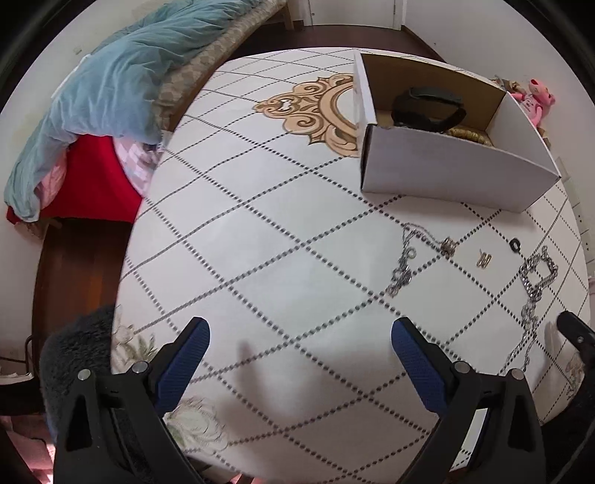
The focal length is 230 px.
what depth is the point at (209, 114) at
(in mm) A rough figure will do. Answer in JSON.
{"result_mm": 238}

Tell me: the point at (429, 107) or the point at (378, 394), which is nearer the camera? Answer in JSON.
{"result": "point at (378, 394)"}

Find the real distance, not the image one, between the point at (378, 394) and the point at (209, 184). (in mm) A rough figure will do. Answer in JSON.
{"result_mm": 220}

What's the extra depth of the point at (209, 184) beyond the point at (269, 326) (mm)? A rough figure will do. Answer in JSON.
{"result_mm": 47}

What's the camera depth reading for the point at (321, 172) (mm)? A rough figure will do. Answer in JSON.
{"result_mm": 183}

